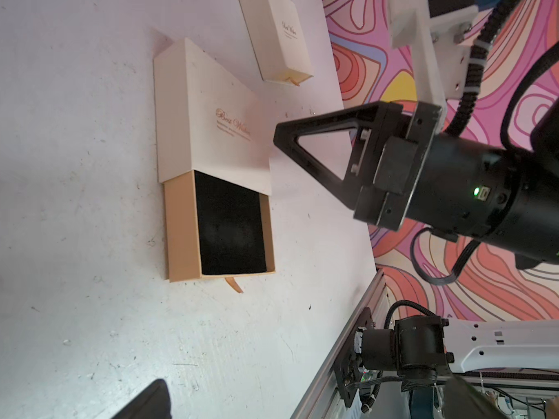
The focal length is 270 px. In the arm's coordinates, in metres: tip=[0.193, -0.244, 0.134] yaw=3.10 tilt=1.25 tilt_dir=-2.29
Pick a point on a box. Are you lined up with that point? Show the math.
Box: at (270, 16)
Where the gripper would land if lowered vertically: (106, 380)
Gap right in the image ≈ 0.074 m
Gap up in the image ≈ 0.350 m
Image right, in the arm's axes = (cos(yaw), sin(yaw)) = (cos(3.10), sin(3.10)) = (-0.999, 0.042)
Image up, in the arm's axes = (-sin(yaw), cos(yaw)) = (-0.042, -0.999)
Move = gap right * image right + gap up * image up = 0.074 * (-0.999, 0.042) + 0.350 * (-0.042, -0.999) = (-0.089, -0.347) m
Goal = tip + move = (0.193, -0.244) + (-0.089, -0.347) = (0.104, -0.591) m
Distance to move = sqrt((-0.089)^2 + (-0.347)^2) = 0.358 m
Lined up (within 0.02 m)? 0.358 >= 0.02, so no
